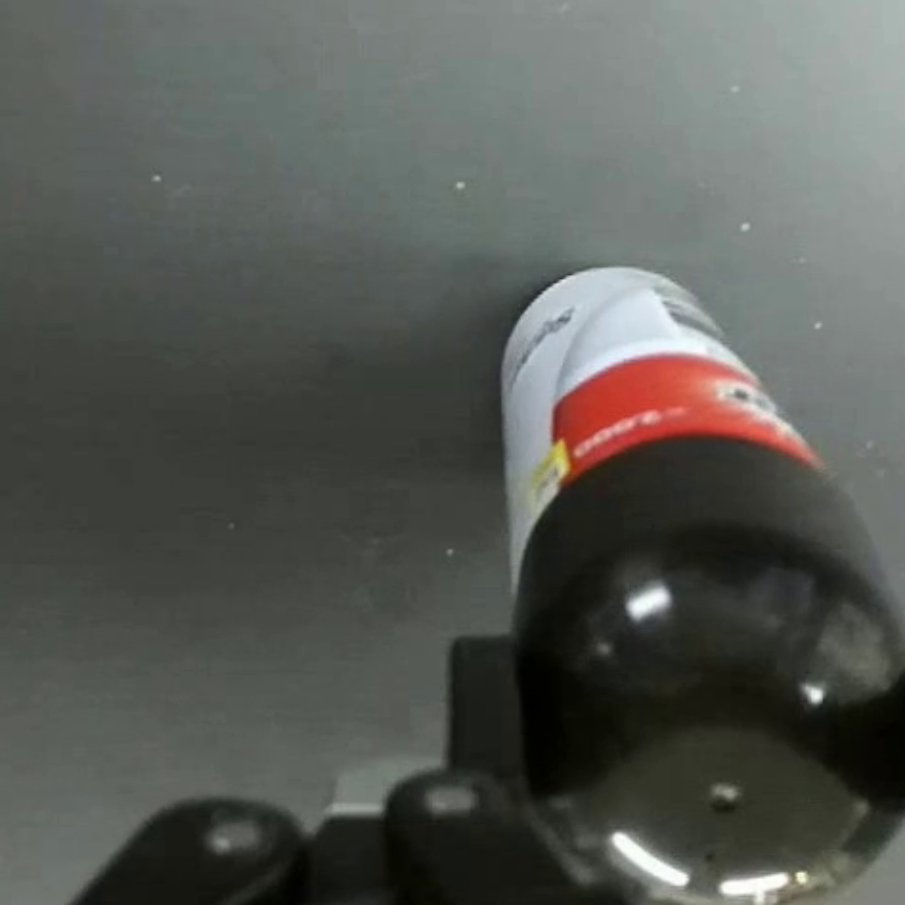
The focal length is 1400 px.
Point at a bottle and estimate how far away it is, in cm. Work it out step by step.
Pixel: (722, 672)
Endpoints: (515, 600), (882, 581)
Size in pixels = sqrt((882 - 515)**2 + (600 - 581)**2) = 367 px
True size ~ 4.5 cm
Distance from the camera = focal length * true size / size in pixels = 1400 * 4.5 / 367 = 17.2 cm
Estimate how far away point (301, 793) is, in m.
0.376
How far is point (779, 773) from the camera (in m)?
0.161
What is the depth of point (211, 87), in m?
0.308
